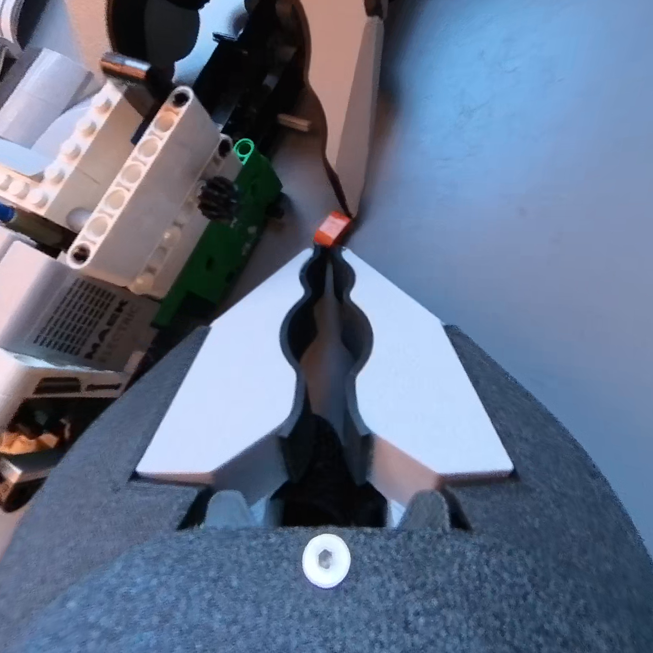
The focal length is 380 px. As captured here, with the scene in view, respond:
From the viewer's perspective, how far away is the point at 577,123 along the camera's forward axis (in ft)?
0.460

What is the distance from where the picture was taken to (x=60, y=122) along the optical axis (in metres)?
0.112

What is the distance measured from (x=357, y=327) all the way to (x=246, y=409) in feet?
0.126

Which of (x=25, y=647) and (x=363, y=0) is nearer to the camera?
(x=25, y=647)

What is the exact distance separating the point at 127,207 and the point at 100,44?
0.087 metres

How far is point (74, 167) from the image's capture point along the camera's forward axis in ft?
0.336

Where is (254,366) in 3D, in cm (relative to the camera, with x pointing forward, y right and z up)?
(8.6, -1.6, -0.8)

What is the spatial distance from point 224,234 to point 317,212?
0.136ft

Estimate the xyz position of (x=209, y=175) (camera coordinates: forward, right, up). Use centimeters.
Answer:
(11.4, -3.6, 4.7)

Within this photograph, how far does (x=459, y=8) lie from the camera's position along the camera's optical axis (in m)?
0.158

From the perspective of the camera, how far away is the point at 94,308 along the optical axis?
0.353 feet

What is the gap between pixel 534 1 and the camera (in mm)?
151

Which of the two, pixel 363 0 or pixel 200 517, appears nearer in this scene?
pixel 200 517

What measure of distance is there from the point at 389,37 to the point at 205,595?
20.3 centimetres

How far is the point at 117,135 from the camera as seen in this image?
107 millimetres

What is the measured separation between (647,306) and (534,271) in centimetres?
3.6

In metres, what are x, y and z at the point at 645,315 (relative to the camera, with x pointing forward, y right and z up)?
(0.127, 0.107, 0.004)

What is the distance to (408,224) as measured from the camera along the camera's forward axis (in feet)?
0.486

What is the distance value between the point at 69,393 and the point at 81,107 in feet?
0.283

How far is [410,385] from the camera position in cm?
8.1
